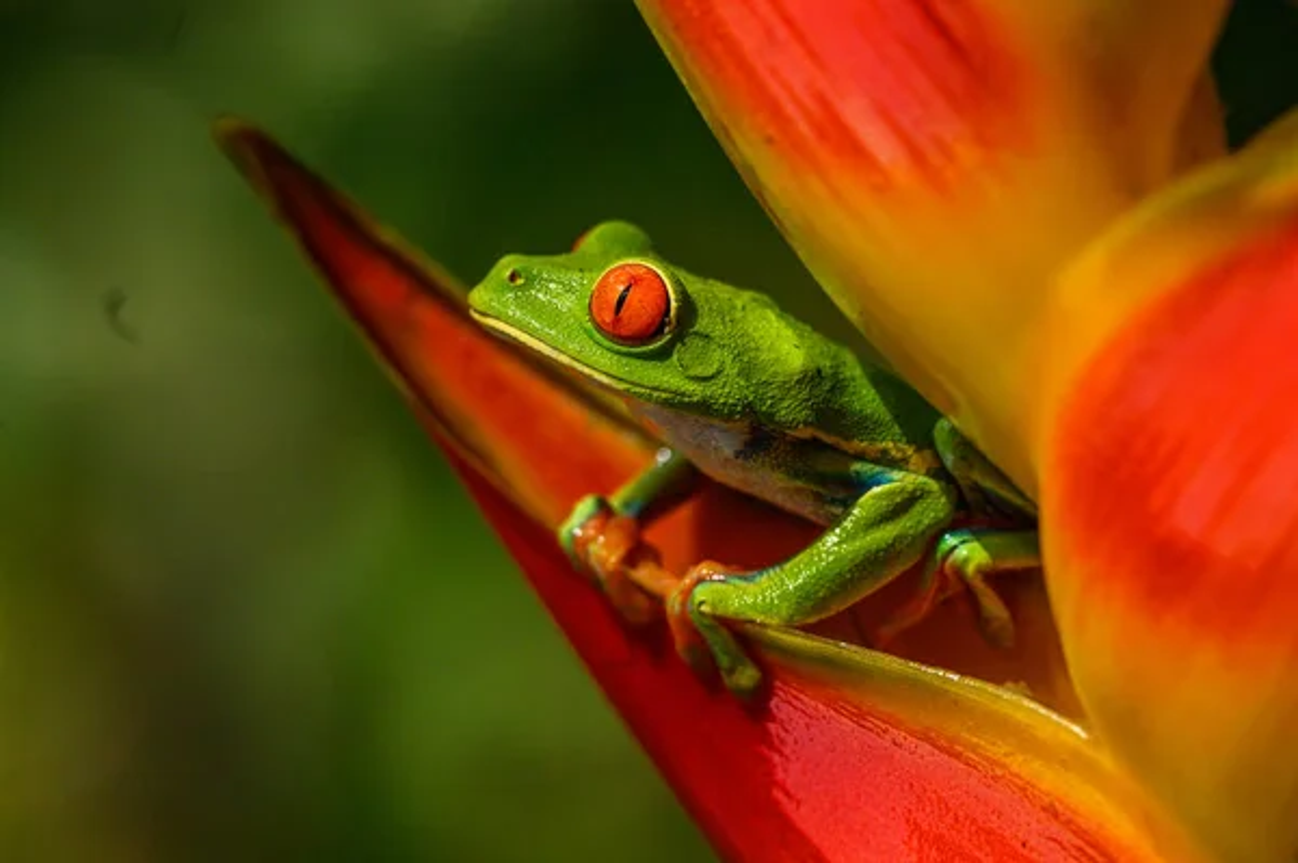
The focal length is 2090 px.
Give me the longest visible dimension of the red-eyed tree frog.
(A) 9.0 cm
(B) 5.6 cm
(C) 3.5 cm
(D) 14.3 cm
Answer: B
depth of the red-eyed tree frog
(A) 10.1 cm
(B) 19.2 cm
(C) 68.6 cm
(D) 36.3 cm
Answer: B
